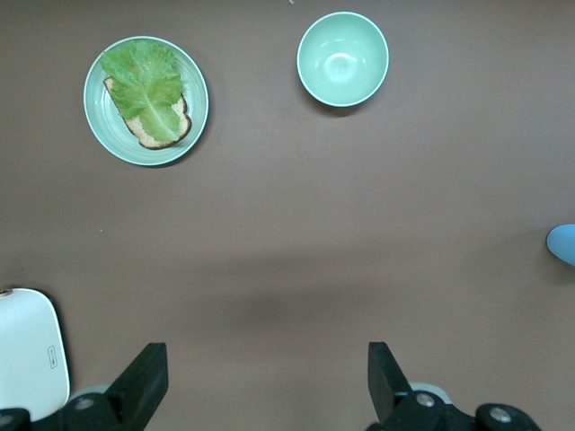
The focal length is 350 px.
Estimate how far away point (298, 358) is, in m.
0.625
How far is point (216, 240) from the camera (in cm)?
60.0
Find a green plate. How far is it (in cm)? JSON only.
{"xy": [109, 127], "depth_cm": 56.6}
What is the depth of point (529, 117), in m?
0.567
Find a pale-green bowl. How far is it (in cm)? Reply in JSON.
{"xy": [342, 51], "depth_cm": 54.6}
